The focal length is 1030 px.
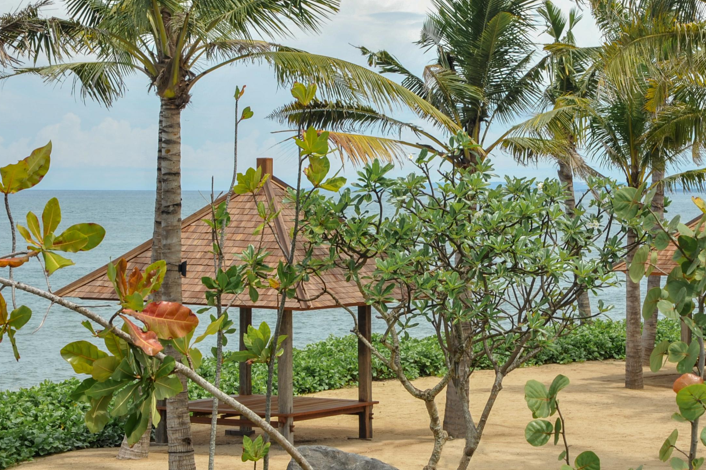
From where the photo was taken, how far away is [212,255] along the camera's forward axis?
1409cm

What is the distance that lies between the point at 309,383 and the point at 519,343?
9.57 m

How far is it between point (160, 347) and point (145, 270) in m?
0.34

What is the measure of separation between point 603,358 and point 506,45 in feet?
32.6

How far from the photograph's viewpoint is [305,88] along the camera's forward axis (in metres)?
6.16

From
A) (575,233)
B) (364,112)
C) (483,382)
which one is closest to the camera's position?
(575,233)

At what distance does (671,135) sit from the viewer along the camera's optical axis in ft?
57.4

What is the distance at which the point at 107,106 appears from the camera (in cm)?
1450

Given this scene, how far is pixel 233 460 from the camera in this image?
1385 cm

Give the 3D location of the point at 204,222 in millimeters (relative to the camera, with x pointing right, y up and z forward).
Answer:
(-2171, 174, 15233)

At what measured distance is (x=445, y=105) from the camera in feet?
55.8

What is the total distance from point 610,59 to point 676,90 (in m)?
4.43

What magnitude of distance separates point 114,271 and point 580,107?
16.0 m

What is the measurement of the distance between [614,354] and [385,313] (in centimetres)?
1466

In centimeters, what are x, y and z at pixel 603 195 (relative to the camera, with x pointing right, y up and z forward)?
(203, 32, 823)

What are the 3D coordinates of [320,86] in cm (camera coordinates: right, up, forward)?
(-40, 184, 1286)

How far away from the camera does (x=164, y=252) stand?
472 inches

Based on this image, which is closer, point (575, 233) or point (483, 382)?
point (575, 233)

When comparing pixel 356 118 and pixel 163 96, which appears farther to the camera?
pixel 356 118

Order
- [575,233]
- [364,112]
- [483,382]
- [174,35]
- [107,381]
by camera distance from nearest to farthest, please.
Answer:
[107,381]
[575,233]
[174,35]
[364,112]
[483,382]

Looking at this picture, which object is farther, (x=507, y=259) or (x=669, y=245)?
(x=507, y=259)

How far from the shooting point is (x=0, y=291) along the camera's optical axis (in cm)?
175

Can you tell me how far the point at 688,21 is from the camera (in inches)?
514
